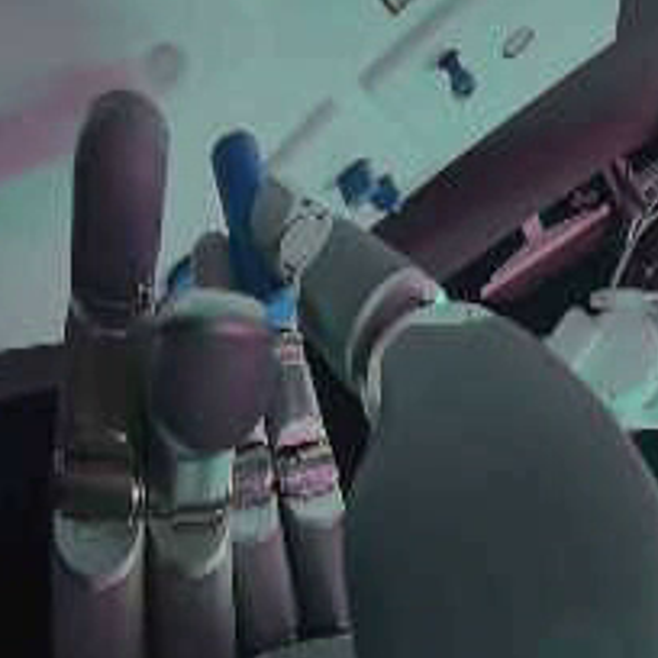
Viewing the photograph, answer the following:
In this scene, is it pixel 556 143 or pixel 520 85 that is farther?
pixel 556 143

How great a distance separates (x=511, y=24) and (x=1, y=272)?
288 millimetres

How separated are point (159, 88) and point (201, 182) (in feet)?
0.21

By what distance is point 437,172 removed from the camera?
346mm

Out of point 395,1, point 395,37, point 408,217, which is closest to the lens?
point 395,1

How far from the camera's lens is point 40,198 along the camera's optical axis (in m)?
0.16

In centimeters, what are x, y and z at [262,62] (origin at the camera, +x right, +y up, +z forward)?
(-2.9, 9.0, 17.0)

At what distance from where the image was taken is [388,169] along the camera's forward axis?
29.6 cm

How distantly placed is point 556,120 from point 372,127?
228 millimetres

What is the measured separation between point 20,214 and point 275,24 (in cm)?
12.6

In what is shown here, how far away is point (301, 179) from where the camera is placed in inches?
10.14

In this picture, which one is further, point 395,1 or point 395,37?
point 395,37

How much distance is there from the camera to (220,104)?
0.18 m

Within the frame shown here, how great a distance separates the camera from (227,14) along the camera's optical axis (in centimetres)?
14.2

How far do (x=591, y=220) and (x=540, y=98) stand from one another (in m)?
1.39

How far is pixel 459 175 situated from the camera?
0.38 metres

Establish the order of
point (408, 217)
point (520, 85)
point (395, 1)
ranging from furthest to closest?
point (408, 217), point (520, 85), point (395, 1)

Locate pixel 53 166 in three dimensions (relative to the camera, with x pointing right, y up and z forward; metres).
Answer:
(-0.114, 0.055, 0.155)

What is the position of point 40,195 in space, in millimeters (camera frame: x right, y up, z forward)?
(-125, 48, 163)

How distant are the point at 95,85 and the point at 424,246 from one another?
414 millimetres

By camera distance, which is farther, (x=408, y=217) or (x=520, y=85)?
(x=408, y=217)

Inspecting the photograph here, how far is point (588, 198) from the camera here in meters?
1.38

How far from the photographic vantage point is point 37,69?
0.391ft
